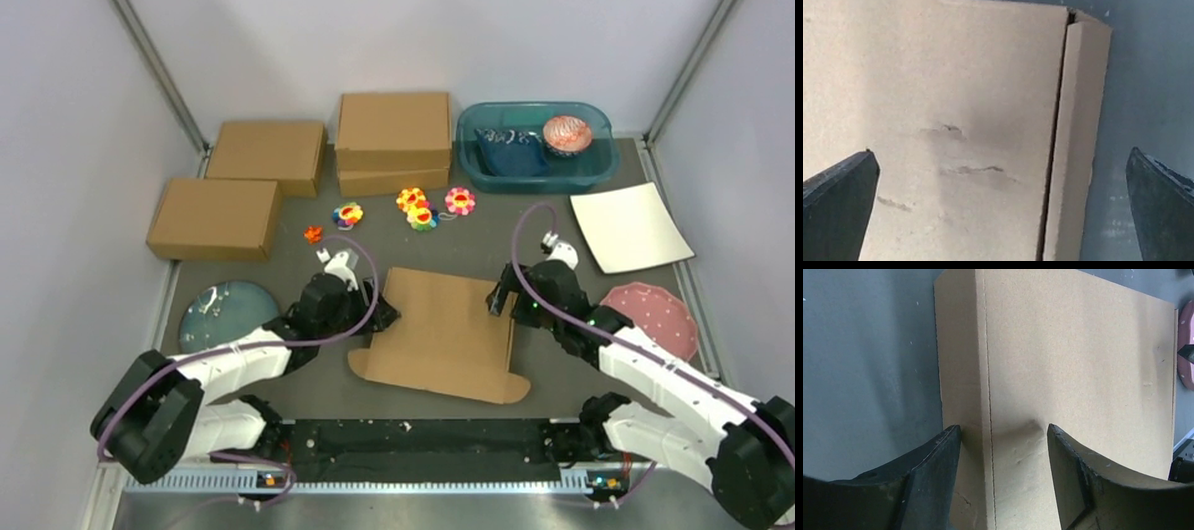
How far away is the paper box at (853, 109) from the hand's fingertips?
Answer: 7.8cm
